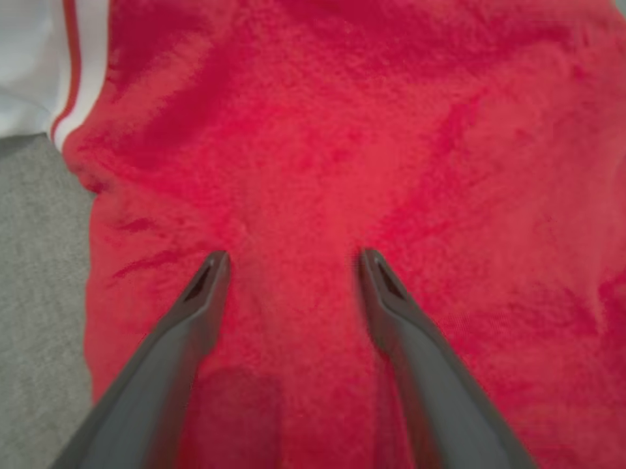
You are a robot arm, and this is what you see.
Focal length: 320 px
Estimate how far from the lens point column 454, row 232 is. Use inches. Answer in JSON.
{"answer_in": 4.3}
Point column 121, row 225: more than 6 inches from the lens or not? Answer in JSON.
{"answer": false}
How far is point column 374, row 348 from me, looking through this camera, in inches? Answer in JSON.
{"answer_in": 3.7}
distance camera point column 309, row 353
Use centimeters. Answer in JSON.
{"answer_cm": 9.1}
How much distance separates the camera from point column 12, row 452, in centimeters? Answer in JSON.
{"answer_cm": 7.3}
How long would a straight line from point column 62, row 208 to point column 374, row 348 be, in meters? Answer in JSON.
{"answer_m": 0.111}
